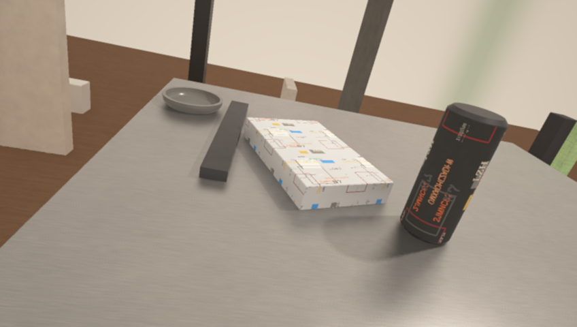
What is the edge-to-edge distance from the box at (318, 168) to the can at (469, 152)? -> 1.0 inches.
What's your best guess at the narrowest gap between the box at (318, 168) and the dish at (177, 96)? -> 3.1 inches.
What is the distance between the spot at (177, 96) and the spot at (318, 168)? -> 12.4 inches.
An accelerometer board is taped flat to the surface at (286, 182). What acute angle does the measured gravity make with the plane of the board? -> 0 degrees.
